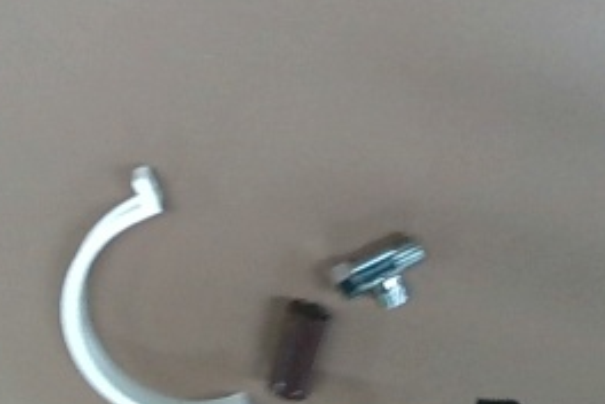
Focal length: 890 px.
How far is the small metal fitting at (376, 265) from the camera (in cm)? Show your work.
True span ≈ 4.3 cm
Opposite edges: (365, 294), (389, 235)
Span in the image = sqrt((389 - 365)^2 + (294 - 235)^2) = 64 px
Depth = focal length * true span / span in the image = 890 * 4.3 / 64 = 59.8 cm
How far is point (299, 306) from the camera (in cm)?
59.4
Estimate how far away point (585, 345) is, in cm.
61.0
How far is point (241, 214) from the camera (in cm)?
59.1
